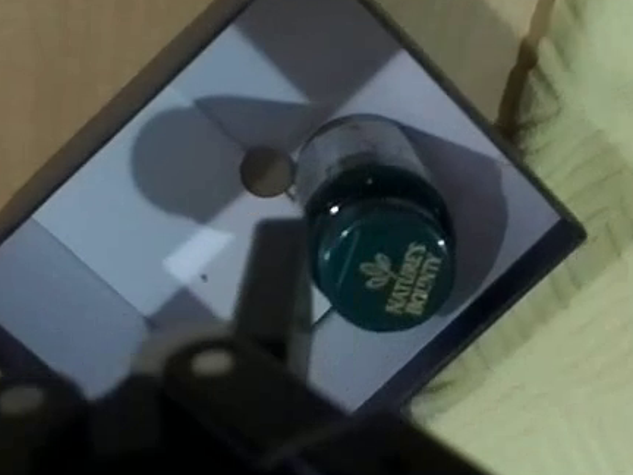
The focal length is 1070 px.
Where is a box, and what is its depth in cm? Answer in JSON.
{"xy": [103, 261], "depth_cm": 41.1}
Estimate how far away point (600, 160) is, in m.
0.427
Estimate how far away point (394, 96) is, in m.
0.412
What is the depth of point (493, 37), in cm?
41.6
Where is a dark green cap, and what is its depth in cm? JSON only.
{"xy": [383, 247], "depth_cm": 31.7}
